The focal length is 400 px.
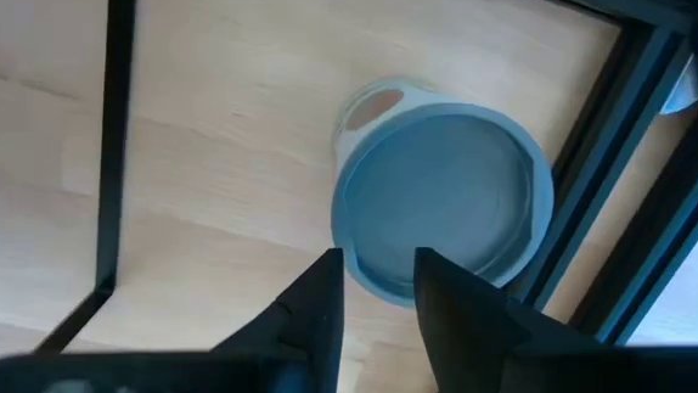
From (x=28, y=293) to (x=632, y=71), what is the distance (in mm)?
327

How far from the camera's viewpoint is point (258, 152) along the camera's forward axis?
19.5 centimetres

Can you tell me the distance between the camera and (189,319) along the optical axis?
0.23m

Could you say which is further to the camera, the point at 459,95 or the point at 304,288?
the point at 459,95

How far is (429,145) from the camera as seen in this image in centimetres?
12.0

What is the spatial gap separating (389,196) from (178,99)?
121 mm

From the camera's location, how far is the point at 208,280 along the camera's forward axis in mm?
220

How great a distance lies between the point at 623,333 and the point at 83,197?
0.30 m

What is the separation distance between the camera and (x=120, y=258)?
0.21 meters

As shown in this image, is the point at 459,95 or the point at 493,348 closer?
the point at 493,348

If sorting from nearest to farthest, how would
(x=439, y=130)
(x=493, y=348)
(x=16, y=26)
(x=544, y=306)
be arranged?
(x=493, y=348) < (x=439, y=130) < (x=16, y=26) < (x=544, y=306)

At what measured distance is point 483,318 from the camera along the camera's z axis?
0.07 meters

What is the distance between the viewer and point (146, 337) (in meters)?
0.23

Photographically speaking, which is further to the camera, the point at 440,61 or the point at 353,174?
the point at 440,61

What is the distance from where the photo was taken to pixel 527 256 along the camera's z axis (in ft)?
0.41

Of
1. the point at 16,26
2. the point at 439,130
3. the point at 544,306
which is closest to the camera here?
the point at 439,130

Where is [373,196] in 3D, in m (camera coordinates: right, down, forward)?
(0.008, 0.000, 0.125)

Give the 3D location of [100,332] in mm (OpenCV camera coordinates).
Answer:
(-148, 81, 231)

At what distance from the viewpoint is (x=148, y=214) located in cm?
20.6

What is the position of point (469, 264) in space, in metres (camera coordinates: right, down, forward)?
(0.041, 0.023, 0.133)

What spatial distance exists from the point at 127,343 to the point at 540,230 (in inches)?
9.32

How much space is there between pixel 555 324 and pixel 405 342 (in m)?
0.18

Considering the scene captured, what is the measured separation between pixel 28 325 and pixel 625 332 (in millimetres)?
341
